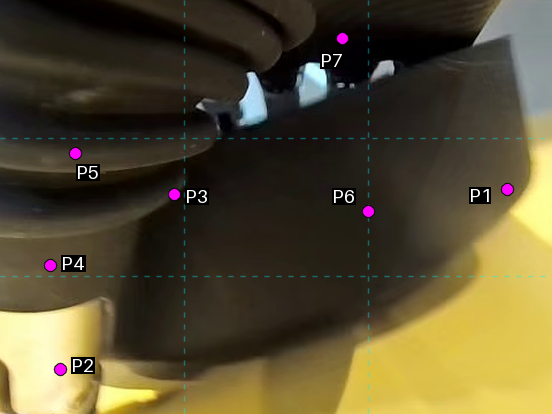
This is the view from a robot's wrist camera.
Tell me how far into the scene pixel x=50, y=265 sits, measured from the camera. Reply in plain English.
In camera coordinates, pixel x=50, y=265 has a depth of 0.068 m.

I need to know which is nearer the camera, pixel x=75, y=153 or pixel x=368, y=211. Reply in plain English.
The nearer to the camera, of pixel x=75, y=153 and pixel x=368, y=211, is pixel x=75, y=153.

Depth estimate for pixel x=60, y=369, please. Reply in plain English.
The depth of pixel x=60, y=369 is 0.077 m.

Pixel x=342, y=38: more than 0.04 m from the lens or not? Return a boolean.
true

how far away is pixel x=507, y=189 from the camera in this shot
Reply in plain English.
Relative to the camera, pixel x=507, y=189 sits at a depth of 0.105 m.

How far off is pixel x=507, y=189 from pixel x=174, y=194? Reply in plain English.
Taking depth into account, pixel x=174, y=194 and pixel x=507, y=189 are 0.099 m apart.

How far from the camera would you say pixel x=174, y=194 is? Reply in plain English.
The photo places pixel x=174, y=194 at a depth of 0.071 m.

